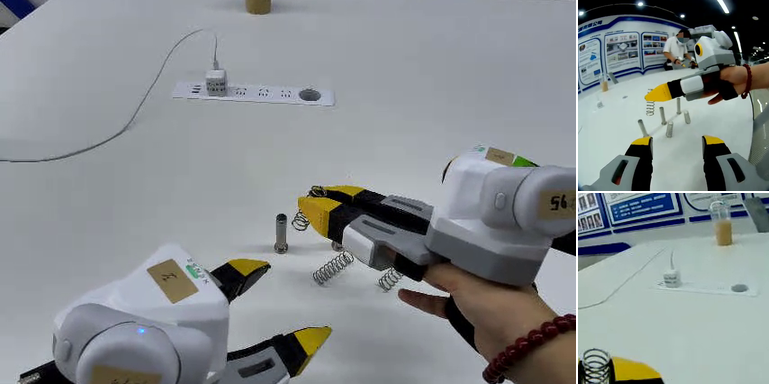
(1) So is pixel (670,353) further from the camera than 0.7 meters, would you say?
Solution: no
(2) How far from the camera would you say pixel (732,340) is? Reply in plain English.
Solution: The depth of pixel (732,340) is 0.296 meters.
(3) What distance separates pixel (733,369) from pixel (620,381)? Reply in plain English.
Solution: Pixel (620,381) lies at a distance from pixel (733,369) of about 0.201 meters.
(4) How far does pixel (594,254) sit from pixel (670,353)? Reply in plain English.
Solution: The real-world distance between pixel (670,353) and pixel (594,254) is approximately 3.419 meters.
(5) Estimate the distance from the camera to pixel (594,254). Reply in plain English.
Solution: The distance between the lens and pixel (594,254) is 3.348 meters.
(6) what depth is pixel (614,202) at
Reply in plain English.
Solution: As far as I can tell, pixel (614,202) is 2.611 meters from the camera.
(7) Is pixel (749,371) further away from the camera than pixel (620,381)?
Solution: yes
